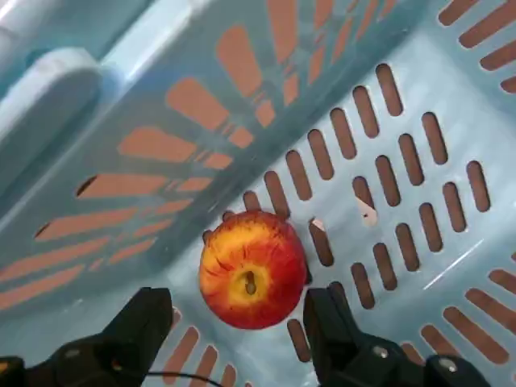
Q1. More than 0.11 meters wide: is that true of the red apple? (Y/N)
A1. N

Q2. Which is farther from the spot the photo was taken from, the basket or the red apple?
A2. The basket

